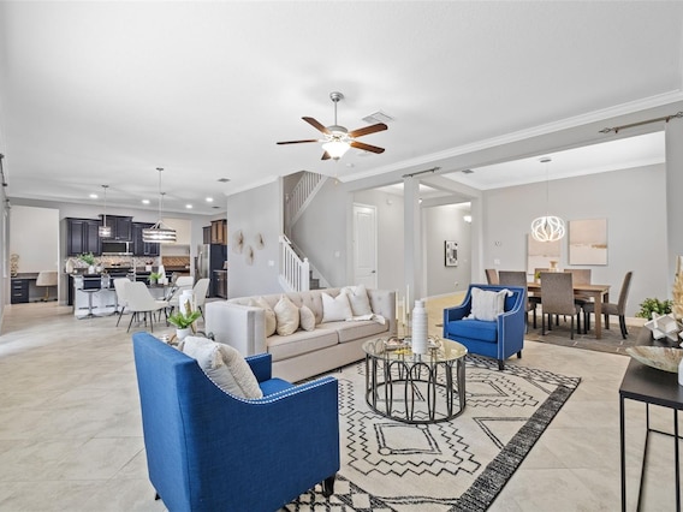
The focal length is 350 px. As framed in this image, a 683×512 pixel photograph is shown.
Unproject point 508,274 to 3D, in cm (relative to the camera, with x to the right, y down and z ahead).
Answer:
(268, 30, 554)

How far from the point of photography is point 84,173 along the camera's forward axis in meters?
6.94

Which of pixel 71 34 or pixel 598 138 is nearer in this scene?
pixel 71 34

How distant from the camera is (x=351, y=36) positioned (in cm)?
261

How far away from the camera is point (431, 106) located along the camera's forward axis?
378cm

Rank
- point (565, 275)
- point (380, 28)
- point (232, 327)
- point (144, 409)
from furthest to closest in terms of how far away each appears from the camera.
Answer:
1. point (565, 275)
2. point (232, 327)
3. point (380, 28)
4. point (144, 409)

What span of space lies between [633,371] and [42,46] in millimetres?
4400

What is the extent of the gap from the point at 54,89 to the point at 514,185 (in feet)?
25.7

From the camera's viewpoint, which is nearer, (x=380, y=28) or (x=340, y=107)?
(x=380, y=28)

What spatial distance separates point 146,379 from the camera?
1.66m

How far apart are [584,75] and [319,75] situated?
7.86ft

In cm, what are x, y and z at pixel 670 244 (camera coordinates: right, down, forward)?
(330, -11, 339)

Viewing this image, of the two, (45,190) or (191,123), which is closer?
(191,123)

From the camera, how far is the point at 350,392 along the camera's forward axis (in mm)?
3202

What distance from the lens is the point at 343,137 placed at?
3.44m

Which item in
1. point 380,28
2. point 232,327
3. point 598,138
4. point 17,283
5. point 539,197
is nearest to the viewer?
point 380,28

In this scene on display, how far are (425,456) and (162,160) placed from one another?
19.3 ft

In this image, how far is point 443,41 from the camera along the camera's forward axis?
2658 mm

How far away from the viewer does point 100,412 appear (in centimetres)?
297

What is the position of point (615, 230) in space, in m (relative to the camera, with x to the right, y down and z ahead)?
(5.20, -0.49, 6.48)

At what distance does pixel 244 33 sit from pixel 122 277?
7.71m

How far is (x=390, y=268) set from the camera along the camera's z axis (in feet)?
28.4

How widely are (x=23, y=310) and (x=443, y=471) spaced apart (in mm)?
10546
